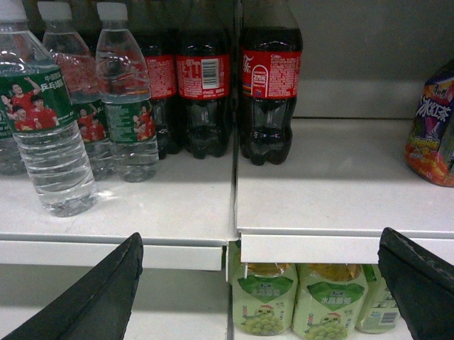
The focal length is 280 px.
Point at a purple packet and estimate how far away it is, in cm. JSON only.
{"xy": [433, 134], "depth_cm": 37.1}
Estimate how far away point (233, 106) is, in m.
0.49
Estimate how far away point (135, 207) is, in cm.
35.7
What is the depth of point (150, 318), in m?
0.50
